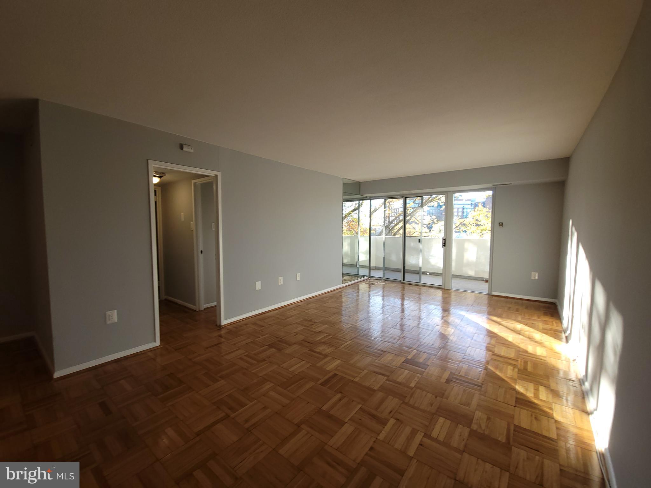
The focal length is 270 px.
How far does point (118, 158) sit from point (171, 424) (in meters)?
2.34

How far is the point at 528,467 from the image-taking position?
4.69 feet

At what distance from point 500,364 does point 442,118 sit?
7.76 feet

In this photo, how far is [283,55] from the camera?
5.16 feet

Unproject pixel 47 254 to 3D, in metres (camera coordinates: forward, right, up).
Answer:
(2.19, -2.28, -0.09)

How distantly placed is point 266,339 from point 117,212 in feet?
6.50

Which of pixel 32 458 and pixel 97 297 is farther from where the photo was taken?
pixel 97 297

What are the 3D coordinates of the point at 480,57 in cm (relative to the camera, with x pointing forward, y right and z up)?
(157, 91, 110)

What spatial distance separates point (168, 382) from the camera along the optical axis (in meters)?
2.21

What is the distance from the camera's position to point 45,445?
157 cm

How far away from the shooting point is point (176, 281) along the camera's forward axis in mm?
4500

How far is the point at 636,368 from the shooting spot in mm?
1149

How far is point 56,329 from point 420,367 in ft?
10.4

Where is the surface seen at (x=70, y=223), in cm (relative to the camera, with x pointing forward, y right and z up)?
(228, -218, 18)

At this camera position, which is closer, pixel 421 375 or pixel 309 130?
pixel 421 375

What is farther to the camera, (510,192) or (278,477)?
(510,192)

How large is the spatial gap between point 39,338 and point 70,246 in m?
1.50

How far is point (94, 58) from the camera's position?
159cm

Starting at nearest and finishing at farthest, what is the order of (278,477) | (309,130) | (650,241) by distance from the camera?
(650,241), (278,477), (309,130)

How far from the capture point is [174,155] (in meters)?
2.93

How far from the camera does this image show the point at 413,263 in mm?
6039

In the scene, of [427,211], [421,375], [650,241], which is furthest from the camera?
[427,211]

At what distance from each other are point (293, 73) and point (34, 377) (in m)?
3.24
